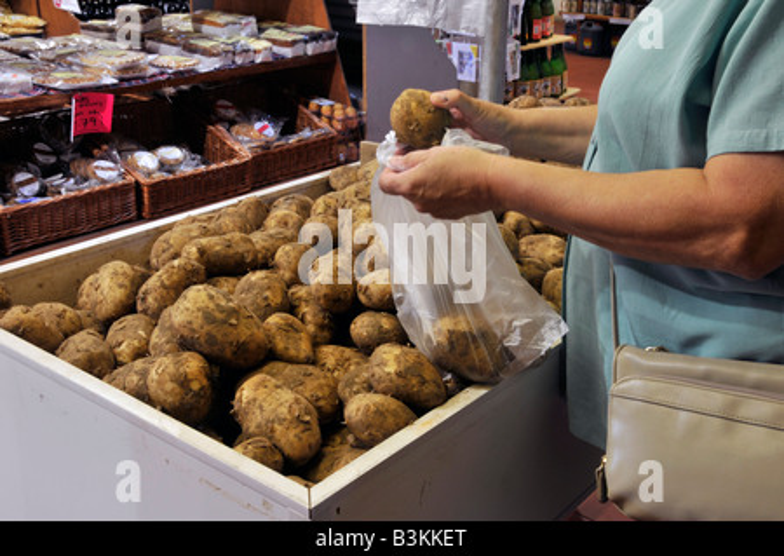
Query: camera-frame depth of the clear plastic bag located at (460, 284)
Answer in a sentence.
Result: In camera coordinates, the clear plastic bag located at (460, 284) has a depth of 157.0 cm.
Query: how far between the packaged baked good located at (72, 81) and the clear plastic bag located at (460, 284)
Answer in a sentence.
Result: Taking depth into account, the packaged baked good located at (72, 81) and the clear plastic bag located at (460, 284) are 126.8 cm apart.
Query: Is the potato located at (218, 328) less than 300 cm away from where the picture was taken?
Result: Yes
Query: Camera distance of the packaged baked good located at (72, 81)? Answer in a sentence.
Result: The camera is separated from the packaged baked good located at (72, 81) by 251.6 cm.
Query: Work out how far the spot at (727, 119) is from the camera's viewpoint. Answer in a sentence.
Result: The spot at (727, 119) lies at roughly 126.1 cm from the camera.
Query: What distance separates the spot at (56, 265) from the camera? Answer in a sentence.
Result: From the viewpoint of this photo, the spot at (56, 265) is 180.7 cm away.
